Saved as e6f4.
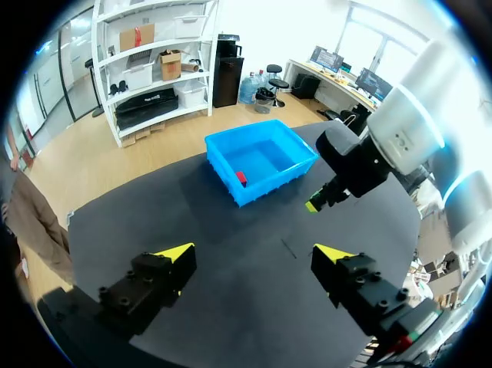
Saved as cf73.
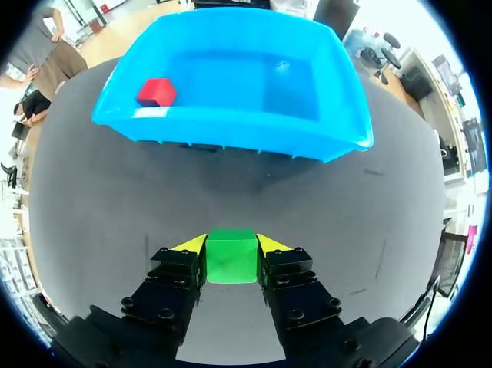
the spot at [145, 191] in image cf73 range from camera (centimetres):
15.1
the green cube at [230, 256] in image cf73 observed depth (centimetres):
9.4
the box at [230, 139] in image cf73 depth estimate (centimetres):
13.1
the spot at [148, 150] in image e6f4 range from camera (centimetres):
130.2
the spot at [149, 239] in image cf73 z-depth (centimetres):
14.4
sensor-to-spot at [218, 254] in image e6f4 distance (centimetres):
27.2
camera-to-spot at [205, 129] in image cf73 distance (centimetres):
11.3
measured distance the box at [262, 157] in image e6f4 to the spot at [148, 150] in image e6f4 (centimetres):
138.3
